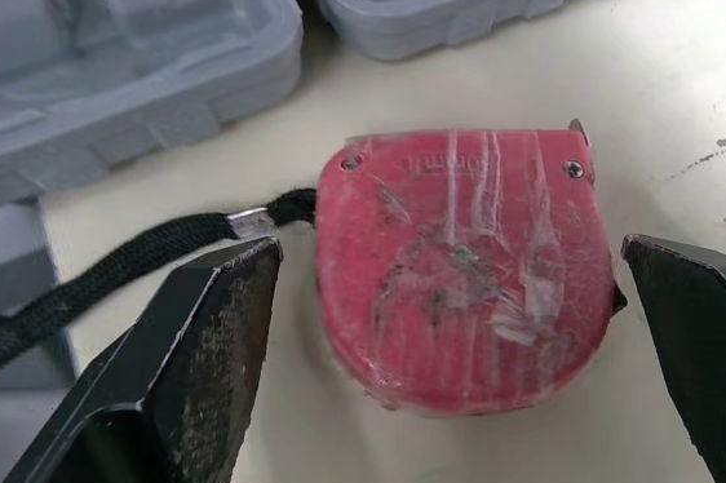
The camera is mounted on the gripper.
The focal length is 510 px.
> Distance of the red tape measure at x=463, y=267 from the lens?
About 9cm.
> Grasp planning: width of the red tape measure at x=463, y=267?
About 5cm.
